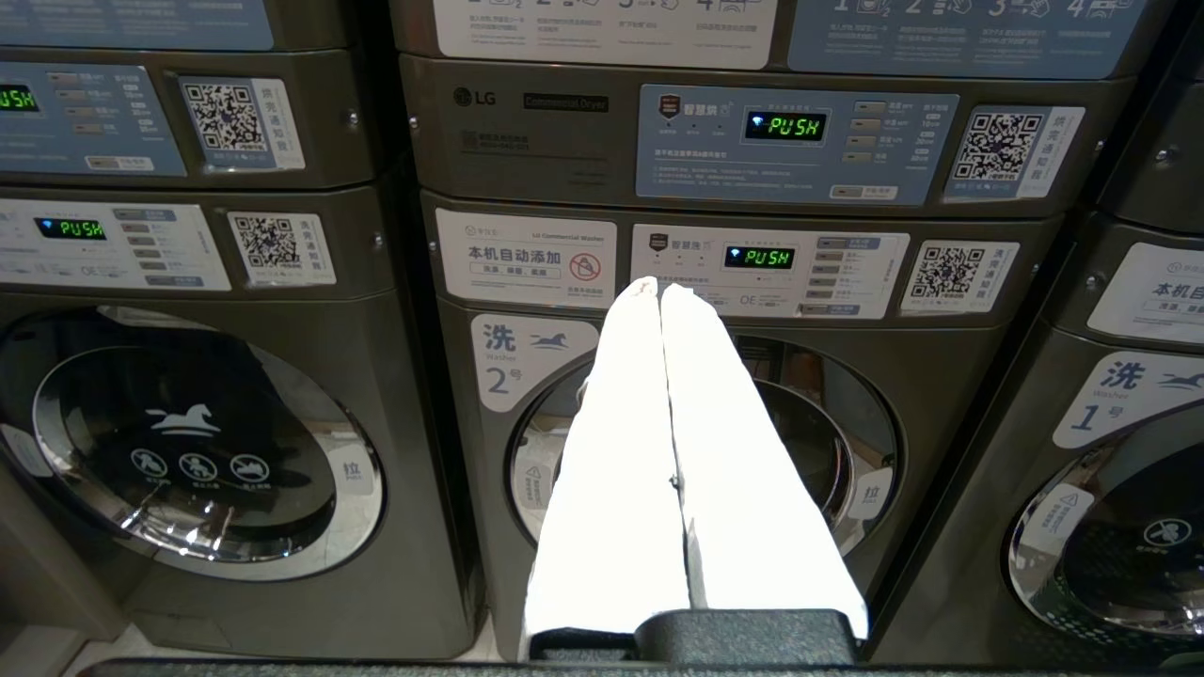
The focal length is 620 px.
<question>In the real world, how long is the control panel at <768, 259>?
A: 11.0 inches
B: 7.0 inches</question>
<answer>A</answer>
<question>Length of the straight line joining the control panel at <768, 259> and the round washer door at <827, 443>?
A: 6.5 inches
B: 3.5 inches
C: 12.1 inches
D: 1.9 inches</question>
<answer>C</answer>
